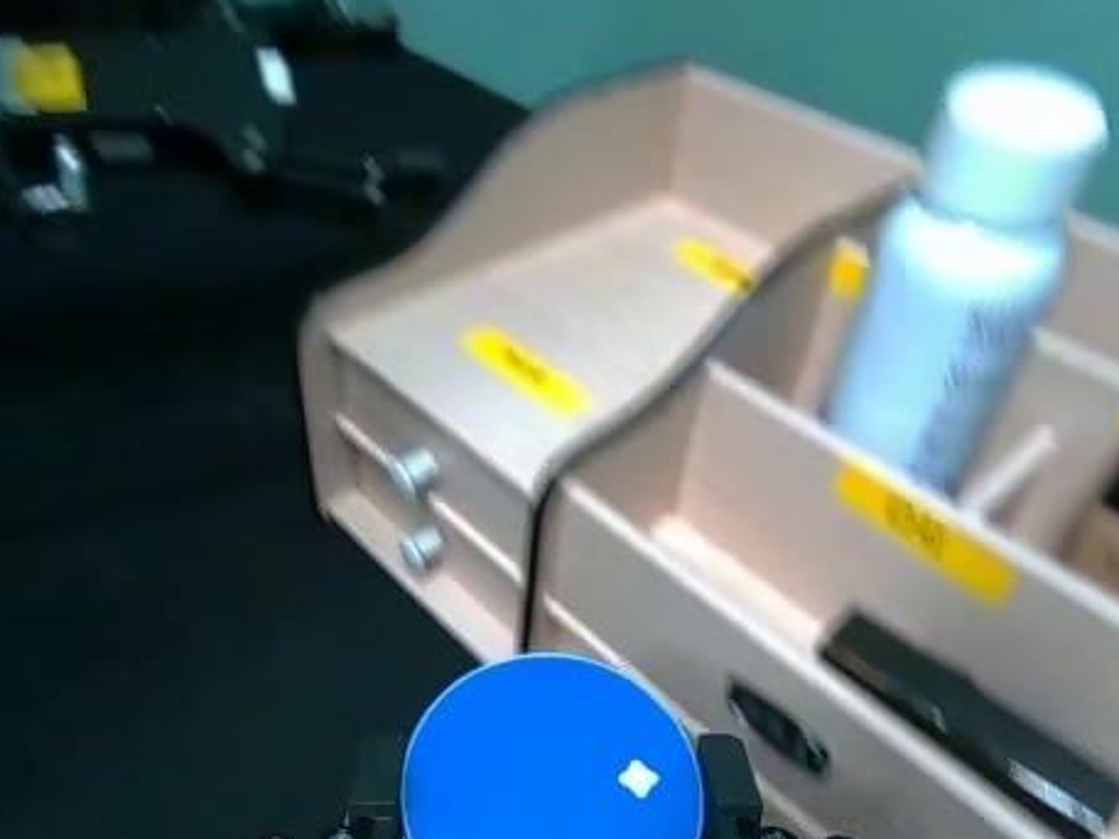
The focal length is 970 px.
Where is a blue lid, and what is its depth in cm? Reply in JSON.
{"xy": [553, 793], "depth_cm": 15.3}
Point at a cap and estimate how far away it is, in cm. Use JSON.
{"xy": [1017, 143], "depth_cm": 20.7}
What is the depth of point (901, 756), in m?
0.206
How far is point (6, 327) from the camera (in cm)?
45.9
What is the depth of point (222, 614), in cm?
33.7
